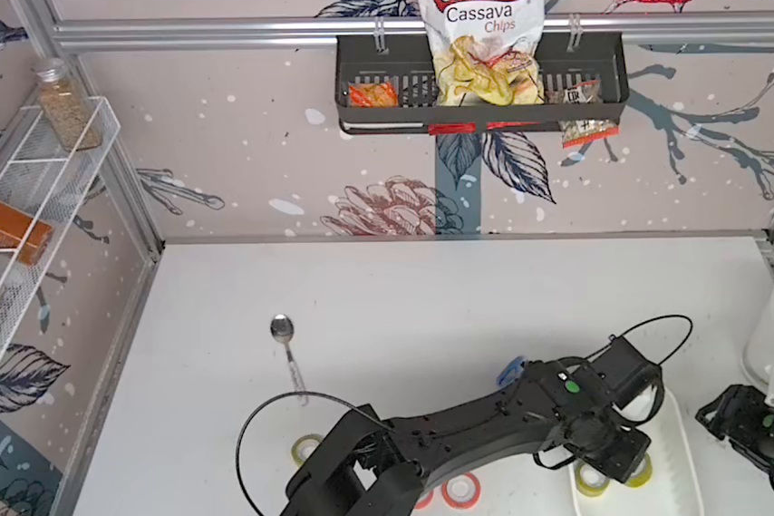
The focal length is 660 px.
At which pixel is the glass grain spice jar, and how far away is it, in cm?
(75, 121), 86.7 cm
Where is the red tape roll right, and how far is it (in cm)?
(465, 491), 91.0 cm
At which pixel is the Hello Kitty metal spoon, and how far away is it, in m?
(282, 326), 1.092 m
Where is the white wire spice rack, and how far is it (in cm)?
(11, 219), 74.2 cm
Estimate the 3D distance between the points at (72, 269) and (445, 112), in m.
0.62
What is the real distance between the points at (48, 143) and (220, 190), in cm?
33.0
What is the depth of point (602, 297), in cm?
115.4
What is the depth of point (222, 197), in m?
1.22
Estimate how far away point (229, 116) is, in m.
1.09
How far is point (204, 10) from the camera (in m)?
0.92
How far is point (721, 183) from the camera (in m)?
1.21
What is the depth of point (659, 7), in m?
0.96
